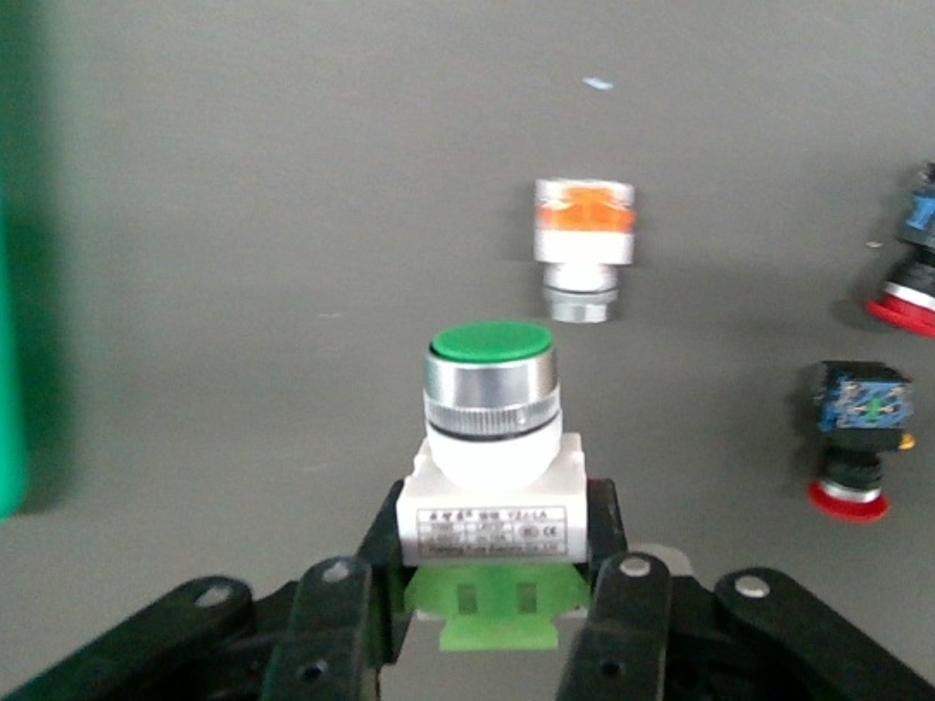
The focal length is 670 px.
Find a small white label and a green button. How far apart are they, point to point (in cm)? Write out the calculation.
Small white label: at (525, 529), depth ~ 13.1 cm
Green button: at (485, 342), depth ~ 13.9 cm
Offset in the image plane ~ 3.7 cm
Depth offset = 13.9 - 13.1 = 0.8 cm
Distance = sqrt(offset in the image plane**2 + depth offset**2) = sqrt(3.7**2 + 0.8**2) = 3.8 cm
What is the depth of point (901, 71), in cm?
30.3
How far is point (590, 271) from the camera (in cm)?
30.1
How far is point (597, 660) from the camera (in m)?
0.087
